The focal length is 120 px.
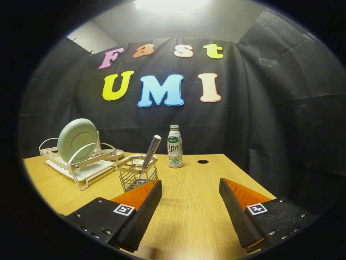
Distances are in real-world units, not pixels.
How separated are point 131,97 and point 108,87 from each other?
27.5 cm

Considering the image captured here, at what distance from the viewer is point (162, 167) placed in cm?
51.2

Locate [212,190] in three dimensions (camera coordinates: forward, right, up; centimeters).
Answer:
(26.3, 9.9, -18.6)

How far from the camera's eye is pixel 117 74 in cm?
82.7

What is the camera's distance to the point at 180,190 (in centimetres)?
28.1

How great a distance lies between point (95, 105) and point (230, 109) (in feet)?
3.388

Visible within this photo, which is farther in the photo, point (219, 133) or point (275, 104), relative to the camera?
point (219, 133)

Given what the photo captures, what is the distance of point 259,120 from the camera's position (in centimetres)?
55.7

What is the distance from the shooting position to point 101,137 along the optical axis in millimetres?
768

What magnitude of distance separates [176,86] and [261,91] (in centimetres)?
55.9

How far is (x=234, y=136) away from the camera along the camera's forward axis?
0.672 meters

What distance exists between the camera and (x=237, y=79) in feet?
2.308

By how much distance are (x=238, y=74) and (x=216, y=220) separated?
96.8 centimetres

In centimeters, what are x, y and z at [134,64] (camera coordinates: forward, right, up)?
(82.3, -36.0, 63.4)

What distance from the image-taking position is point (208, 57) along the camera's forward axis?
76.7 cm

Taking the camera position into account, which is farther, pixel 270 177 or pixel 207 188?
pixel 270 177

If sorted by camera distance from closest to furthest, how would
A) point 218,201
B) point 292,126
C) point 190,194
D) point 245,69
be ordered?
point 218,201 → point 190,194 → point 292,126 → point 245,69
